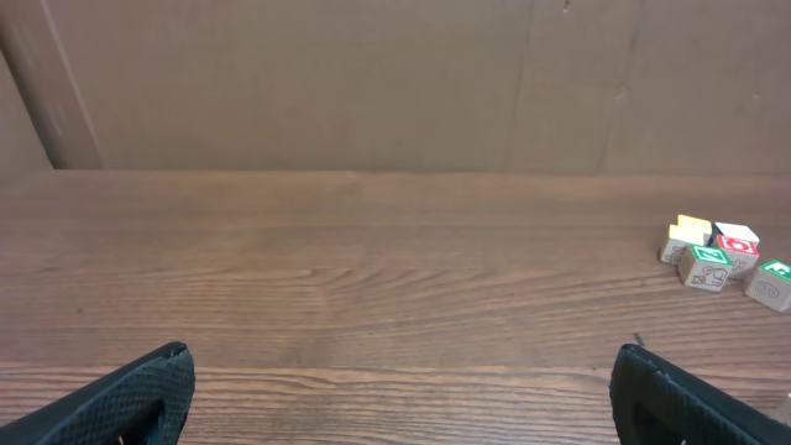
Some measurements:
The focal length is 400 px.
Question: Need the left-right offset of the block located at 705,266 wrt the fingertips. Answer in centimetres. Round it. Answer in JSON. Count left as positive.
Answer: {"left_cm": -29}

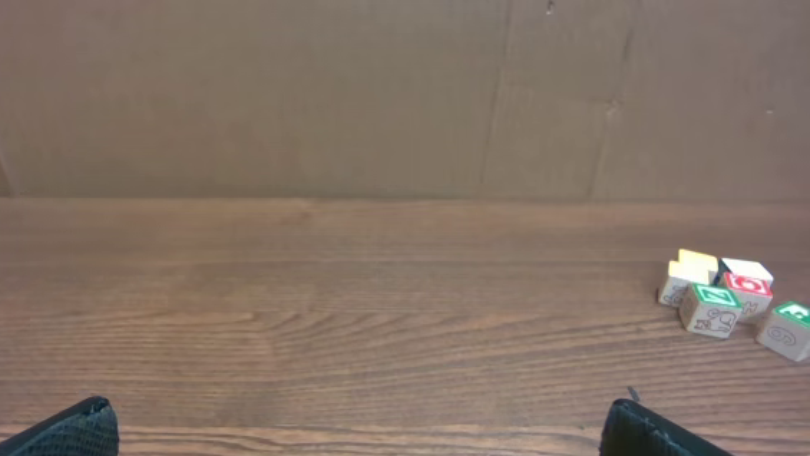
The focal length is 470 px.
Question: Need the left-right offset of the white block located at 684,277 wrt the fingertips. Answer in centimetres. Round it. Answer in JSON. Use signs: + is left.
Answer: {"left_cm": -29}

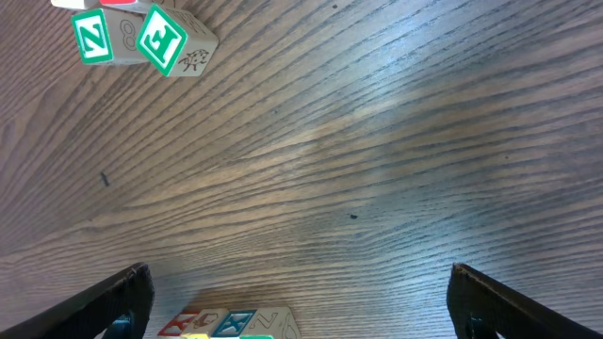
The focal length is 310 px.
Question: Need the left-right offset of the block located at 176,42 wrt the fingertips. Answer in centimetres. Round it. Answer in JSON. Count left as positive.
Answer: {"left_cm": 7}

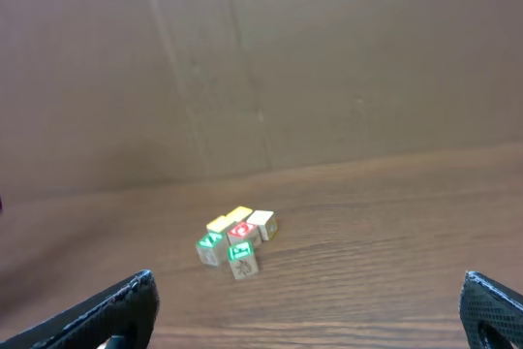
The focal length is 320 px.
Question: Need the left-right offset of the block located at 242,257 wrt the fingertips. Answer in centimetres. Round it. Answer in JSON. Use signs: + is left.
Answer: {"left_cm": 8}

